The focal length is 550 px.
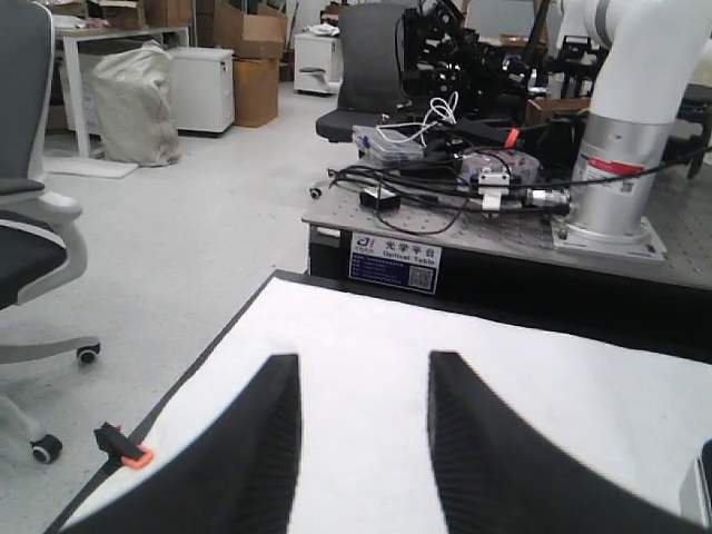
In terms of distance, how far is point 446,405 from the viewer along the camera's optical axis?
97 millimetres

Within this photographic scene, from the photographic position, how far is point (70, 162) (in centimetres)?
347.9

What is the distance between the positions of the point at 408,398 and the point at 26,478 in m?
1.26

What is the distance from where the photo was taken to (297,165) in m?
3.69

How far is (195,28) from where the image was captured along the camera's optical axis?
5.05m

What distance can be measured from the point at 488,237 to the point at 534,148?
25.9 centimetres

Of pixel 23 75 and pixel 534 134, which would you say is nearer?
pixel 534 134

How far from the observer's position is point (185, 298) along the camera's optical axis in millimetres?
2089

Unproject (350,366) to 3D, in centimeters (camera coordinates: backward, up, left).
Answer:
(-53.5, -12.0, 0.6)

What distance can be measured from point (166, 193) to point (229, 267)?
40.00 inches

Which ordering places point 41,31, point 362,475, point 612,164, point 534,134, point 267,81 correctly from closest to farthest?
point 362,475 → point 612,164 → point 534,134 → point 41,31 → point 267,81

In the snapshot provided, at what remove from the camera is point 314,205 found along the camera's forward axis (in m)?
0.74

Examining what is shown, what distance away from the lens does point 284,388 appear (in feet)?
0.32

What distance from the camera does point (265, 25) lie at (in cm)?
483.5

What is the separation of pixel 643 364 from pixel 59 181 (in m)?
3.30

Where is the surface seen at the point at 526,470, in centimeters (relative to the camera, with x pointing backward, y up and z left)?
(-7.2, -3.0, -2.2)

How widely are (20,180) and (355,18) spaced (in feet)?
6.96

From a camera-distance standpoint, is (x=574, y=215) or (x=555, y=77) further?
(x=555, y=77)

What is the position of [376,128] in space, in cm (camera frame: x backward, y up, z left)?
(-105.5, 22.1, -3.8)

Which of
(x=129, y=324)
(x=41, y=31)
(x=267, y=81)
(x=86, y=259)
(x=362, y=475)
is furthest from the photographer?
(x=267, y=81)

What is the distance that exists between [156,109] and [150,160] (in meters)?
0.33

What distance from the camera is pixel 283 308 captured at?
24.33 inches

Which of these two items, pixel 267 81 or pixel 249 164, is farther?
pixel 267 81
